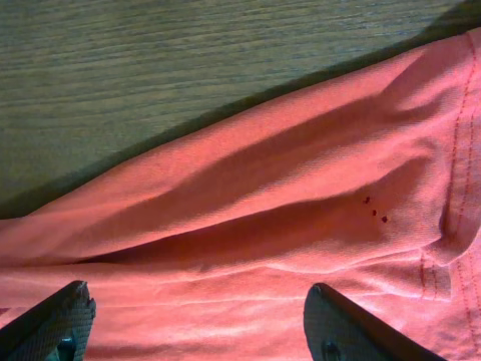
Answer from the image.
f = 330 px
**How far in front of the tool tip does the fabric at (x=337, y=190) sit along the approach axis, ignoring sideways offset?
A: 0.040 meters B: 0.093 meters C: 0.061 meters**
B

**which way to nudge the arm for the fabric, left or right
A: right B: left**
A

